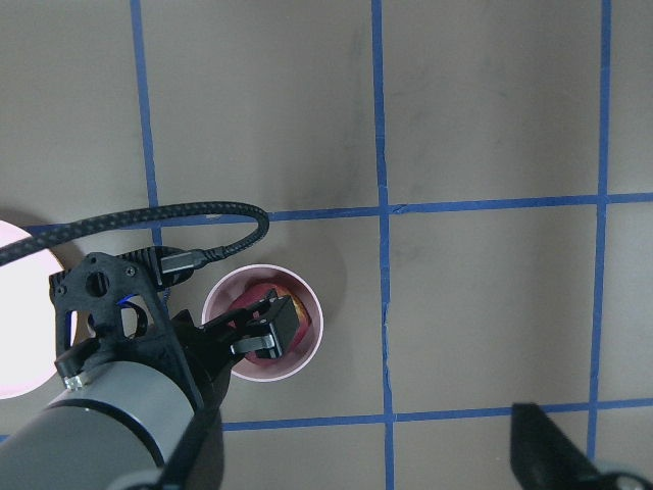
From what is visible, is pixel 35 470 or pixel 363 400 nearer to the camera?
pixel 35 470

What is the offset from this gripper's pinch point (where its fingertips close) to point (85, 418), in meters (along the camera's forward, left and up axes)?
(0.068, 0.129, -0.026)

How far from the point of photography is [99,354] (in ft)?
0.897

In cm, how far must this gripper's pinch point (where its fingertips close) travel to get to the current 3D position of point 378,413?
40.5

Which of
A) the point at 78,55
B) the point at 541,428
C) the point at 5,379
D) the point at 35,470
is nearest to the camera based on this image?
the point at 541,428

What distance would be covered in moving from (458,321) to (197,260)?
33.0 cm

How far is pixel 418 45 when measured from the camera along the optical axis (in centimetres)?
48.1

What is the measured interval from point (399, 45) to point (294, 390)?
1.265 ft

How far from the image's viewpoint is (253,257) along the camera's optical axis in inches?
20.11

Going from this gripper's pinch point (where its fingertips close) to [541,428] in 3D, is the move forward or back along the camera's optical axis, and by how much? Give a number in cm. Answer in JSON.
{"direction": "back", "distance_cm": 3.2}

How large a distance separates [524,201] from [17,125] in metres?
0.532

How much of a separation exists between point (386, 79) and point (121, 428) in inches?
15.59

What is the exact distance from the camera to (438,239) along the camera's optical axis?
0.511m

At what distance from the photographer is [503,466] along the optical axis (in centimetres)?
55.3

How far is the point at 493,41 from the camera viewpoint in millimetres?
481

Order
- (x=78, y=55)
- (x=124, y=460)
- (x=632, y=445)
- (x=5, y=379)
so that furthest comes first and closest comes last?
(x=632, y=445)
(x=5, y=379)
(x=78, y=55)
(x=124, y=460)

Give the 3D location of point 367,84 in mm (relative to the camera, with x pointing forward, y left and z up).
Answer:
(485, -40, 164)

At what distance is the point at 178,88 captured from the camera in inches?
18.93

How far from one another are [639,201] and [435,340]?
265 millimetres

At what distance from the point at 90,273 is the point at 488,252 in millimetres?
392

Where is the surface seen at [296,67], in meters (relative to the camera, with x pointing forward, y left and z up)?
(0.481, 0.033, 0.180)

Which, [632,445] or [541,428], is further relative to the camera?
[632,445]

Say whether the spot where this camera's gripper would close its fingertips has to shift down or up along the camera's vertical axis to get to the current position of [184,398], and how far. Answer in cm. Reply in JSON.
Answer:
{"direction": "down", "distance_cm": 2.9}

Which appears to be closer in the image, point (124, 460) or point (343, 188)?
point (124, 460)

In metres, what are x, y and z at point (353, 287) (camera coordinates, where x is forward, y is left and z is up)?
(0.517, -0.027, -0.046)

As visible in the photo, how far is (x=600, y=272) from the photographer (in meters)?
0.519

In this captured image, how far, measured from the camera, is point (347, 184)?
0.501 metres
